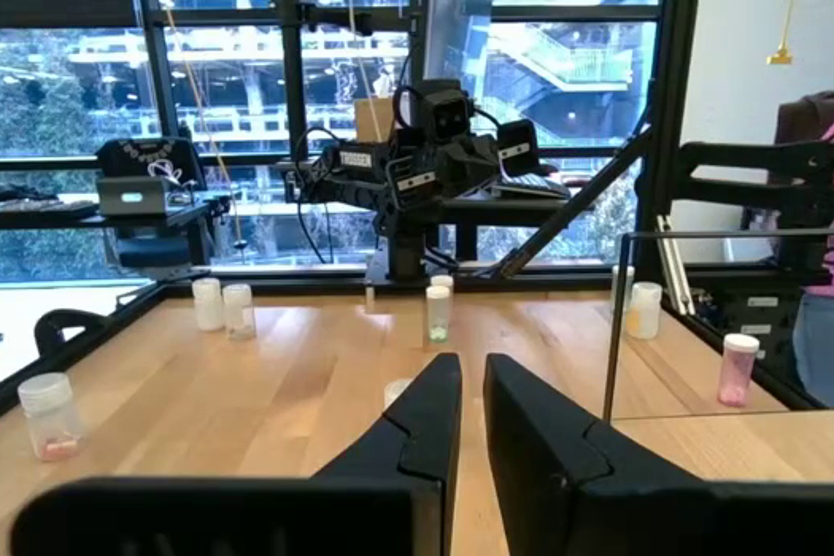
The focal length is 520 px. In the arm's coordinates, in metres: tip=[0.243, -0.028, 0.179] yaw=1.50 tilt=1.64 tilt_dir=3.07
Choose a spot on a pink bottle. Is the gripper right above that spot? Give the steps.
Pink bottle: pixel (742, 343)
Spot straight below the gripper: below the image
Error right in the image ~ 0.268 m
Error up in the image ~ 0.321 m
Image right, in the arm's axes = (cos(yaw), sin(yaw)) = (cos(1.50), sin(1.50)) = (0.071, 0.997)
Image up, in the arm's axes = (-sin(yaw), cos(yaw)) = (-0.997, 0.071)
Move = error right * image right + error up * image up = 0.268 * (0.071, 0.997) + 0.321 * (-0.997, 0.071) = (-0.301, 0.290) m
New position = tip + move = (0.243, -0.028) + (-0.301, 0.290) = (-0.058, 0.262) m
Length of the move = sqrt((-0.301)**2 + 0.290**2) = 0.418 m
Lined up (within 0.02 m)? 0.418 >= 0.02, so no
